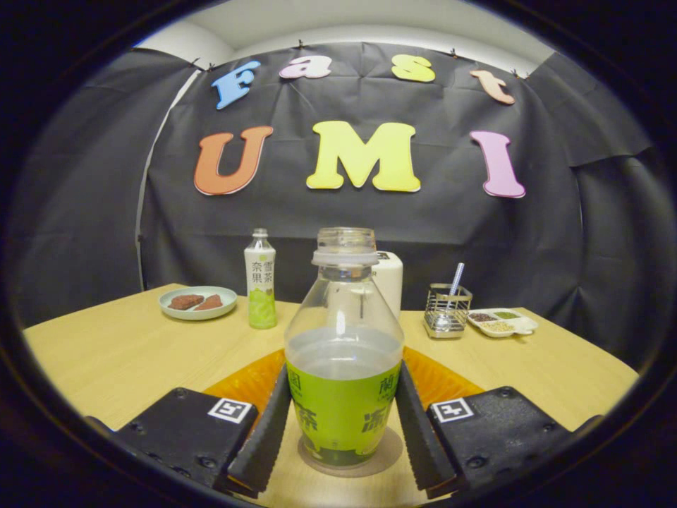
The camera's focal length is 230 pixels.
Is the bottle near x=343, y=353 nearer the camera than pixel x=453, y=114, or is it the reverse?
The bottle near x=343, y=353 is closer to the camera.

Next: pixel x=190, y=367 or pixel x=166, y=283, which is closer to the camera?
It's pixel x=190, y=367.

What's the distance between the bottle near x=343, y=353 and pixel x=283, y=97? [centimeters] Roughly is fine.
94cm or so.

